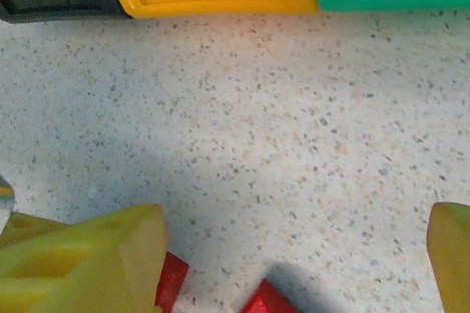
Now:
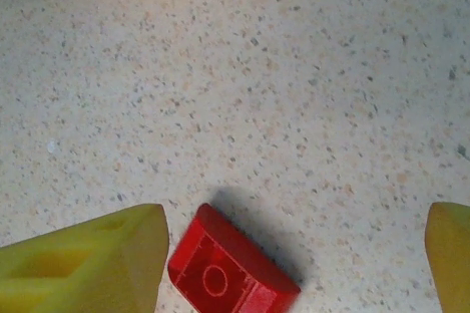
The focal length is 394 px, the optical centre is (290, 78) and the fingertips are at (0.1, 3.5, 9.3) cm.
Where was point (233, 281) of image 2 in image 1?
out of view
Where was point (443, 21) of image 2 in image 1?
out of view
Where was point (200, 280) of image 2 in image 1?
out of view
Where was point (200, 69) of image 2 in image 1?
[264, 140]
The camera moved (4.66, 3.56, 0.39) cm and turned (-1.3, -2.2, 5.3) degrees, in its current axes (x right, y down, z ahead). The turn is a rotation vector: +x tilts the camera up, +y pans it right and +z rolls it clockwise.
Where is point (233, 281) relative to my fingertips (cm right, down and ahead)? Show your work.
In image 1: out of view, so can't triangulate
Estimated depth ≈ 17.0 cm
Right of the camera = (x − centre x) × depth / focal length = (233 − 290) × 17.0 / 394 = -2.5 cm
Down from the camera = (y − centre y) × depth / focal length = (281 − 78) × 17.0 / 394 = 8.8 cm
Offset = (right, down, depth) − fingertips = (-2.5, 8.8, 17.0) − (0.1, 3.5, 9.3) = (-2.6, 5.3, 7.7) cm
Would the fingertips close on that exact spot? no
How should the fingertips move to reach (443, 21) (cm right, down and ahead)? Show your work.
In image 1: out of view, so can't triangulate
Estimated depth ≈ 16.9 cm
Right of the camera = (x − centre x) × depth / focal length = (443 − 290) × 16.9 / 394 = 6.6 cm
Down from the camera = (y − centre y) × depth / focal length = (21 − 78) × 16.9 / 394 = -2.4 cm
Offset = (right, down, depth) − fingertips = (6.6, -2.4, 16.9) − (0.1, 3.5, 9.3) = (6.5, -5.9, 7.6) cm
Would the fingertips close on that exact spot? no
